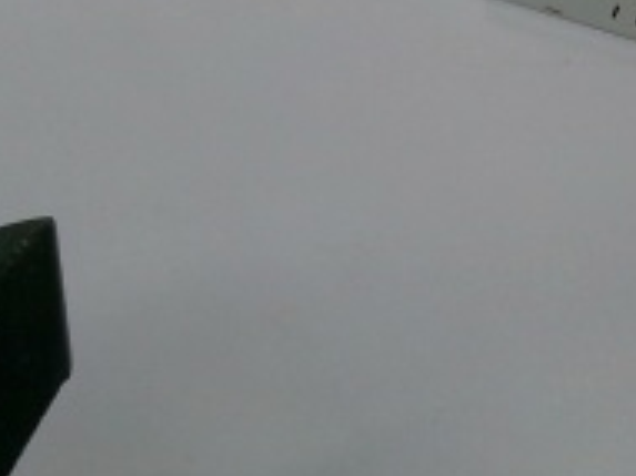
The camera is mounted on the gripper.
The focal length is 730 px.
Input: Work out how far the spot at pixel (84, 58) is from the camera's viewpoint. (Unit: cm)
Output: roughly 30.9 cm
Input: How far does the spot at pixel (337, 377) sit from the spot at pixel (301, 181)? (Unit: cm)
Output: roughly 8.6 cm
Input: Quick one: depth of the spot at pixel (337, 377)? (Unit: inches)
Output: roughly 8.0 in
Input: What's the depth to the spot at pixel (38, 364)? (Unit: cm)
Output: roughly 9.1 cm
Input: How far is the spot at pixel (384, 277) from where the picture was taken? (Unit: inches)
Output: roughly 9.2 in
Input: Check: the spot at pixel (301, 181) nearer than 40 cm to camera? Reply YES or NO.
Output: YES
